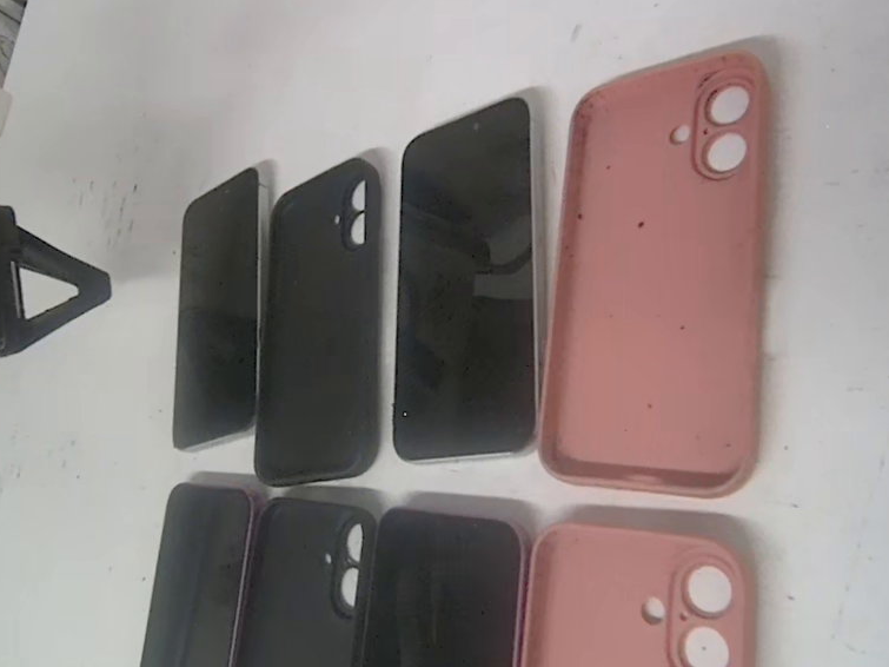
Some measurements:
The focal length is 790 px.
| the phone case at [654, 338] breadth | 7 cm. |
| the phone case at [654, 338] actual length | 15 cm. |
